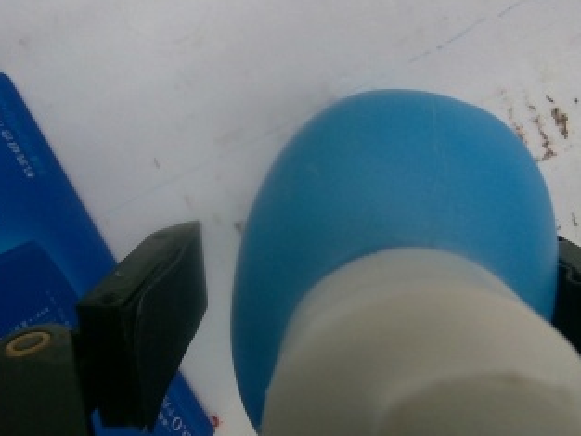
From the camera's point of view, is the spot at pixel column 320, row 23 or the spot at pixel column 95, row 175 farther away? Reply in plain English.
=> The spot at pixel column 95, row 175 lies farther out.
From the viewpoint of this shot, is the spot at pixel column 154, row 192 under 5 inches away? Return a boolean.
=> false
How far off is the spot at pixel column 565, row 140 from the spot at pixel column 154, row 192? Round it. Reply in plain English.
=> Roughly 9 inches in a straight line.
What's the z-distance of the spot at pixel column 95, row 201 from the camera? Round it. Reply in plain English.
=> Around 9 inches.
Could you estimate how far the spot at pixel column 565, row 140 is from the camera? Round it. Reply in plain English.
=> It's 8 inches away.
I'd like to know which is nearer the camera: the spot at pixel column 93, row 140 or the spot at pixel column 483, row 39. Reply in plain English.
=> The spot at pixel column 483, row 39 sits closer.
